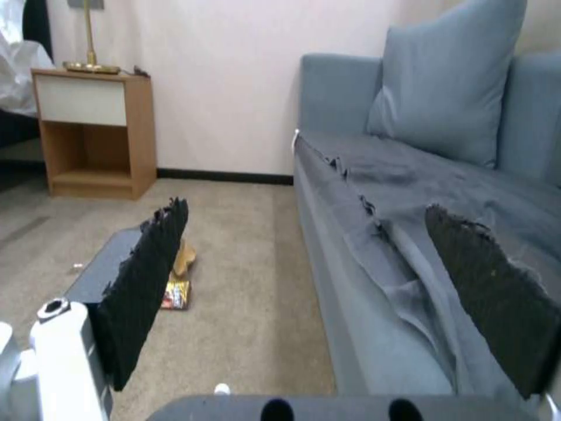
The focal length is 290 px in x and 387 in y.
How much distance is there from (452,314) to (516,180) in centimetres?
78.8

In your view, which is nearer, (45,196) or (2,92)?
(2,92)

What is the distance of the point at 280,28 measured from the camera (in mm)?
1580

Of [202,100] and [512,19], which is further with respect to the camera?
[202,100]

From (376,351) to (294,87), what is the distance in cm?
147.4

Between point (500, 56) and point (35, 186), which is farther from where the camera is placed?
point (35, 186)

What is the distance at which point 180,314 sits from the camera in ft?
2.638

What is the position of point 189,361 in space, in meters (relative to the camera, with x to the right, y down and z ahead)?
(-0.221, 0.268, 0.681)

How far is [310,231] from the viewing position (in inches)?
35.49

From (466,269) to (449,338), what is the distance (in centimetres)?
21.1

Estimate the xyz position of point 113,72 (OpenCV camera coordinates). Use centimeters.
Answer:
(-81.7, -50.9, 137.2)

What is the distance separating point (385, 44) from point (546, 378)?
162.4 cm

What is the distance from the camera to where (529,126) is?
0.889m

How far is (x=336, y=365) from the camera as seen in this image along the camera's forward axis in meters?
0.585

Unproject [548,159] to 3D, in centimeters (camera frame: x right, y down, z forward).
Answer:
(79.2, -11.6, 84.4)

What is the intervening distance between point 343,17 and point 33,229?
164.1cm

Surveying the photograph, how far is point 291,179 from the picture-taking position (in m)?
1.794

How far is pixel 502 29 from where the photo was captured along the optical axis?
0.923 meters

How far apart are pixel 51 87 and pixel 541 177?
1.883 meters

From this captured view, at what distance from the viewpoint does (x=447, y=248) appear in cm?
10.7

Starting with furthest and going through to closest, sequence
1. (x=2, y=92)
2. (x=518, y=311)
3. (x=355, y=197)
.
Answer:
(x=2, y=92) > (x=355, y=197) > (x=518, y=311)

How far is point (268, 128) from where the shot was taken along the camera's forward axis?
1712mm

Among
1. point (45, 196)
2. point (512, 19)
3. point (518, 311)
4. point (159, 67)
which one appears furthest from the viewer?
point (159, 67)
